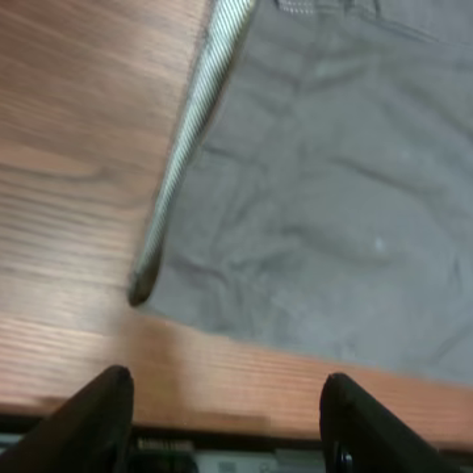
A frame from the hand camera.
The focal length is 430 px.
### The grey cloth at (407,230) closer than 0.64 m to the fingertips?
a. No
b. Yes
b.

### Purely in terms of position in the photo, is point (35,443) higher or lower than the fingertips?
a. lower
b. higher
a.

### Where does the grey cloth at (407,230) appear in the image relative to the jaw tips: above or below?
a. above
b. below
a.

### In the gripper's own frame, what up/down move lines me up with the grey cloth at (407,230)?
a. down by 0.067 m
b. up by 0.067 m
a.

